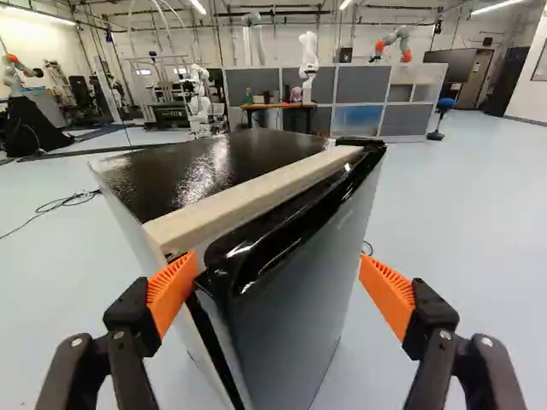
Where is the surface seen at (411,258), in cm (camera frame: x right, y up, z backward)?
(82.2, -28.4, -128.4)

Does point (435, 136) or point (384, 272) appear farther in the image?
point (435, 136)

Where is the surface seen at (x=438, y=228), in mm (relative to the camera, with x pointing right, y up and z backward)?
(1192, -114, -1541)

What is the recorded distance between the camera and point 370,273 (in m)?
0.17

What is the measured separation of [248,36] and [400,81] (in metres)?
2.50

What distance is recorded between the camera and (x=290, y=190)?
287 millimetres

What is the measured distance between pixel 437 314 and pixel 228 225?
7.53 inches

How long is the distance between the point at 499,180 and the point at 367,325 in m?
2.64

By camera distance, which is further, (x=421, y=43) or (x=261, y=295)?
(x=421, y=43)

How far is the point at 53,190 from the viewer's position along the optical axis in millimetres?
2368

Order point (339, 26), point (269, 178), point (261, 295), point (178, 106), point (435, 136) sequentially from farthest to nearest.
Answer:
point (339, 26) → point (178, 106) → point (435, 136) → point (269, 178) → point (261, 295)

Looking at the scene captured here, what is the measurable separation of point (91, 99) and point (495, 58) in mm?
12353

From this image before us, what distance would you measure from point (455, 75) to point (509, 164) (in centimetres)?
595.5

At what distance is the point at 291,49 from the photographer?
651.7cm

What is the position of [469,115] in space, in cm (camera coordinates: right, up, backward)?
(632.3, 329.3, -668.4)

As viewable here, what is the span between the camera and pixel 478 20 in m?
5.89

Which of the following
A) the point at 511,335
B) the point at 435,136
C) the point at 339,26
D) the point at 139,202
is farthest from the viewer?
the point at 339,26

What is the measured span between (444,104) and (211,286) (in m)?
5.08

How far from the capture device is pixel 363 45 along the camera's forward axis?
6.45m

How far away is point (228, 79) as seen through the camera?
2993 millimetres

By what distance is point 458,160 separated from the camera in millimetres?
2864

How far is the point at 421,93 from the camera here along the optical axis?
339.6 centimetres

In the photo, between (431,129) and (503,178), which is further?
(431,129)
